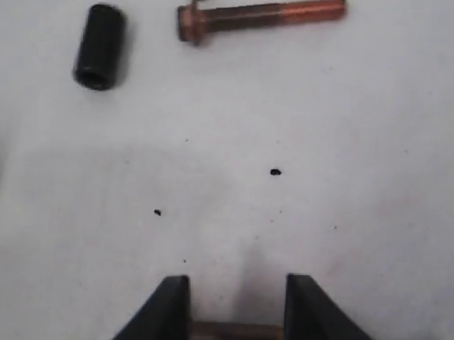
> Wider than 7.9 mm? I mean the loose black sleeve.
yes
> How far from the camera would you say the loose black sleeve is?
roughly 213 mm
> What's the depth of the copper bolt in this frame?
roughly 166 mm
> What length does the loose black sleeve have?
roughly 42 mm
